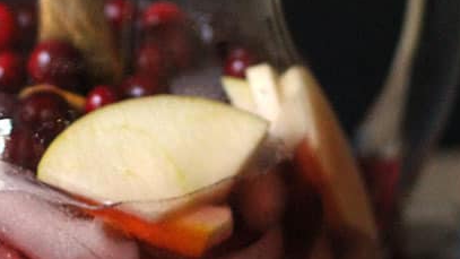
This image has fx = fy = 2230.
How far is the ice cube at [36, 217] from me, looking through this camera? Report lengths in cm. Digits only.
58.9
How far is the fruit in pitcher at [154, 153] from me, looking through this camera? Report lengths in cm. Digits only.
59.4
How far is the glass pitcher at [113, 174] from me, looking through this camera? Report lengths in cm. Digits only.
58.9
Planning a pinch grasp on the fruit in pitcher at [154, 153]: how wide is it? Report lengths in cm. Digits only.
3.2
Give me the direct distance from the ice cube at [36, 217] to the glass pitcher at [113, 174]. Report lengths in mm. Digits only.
23
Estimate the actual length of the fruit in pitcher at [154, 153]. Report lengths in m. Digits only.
0.061
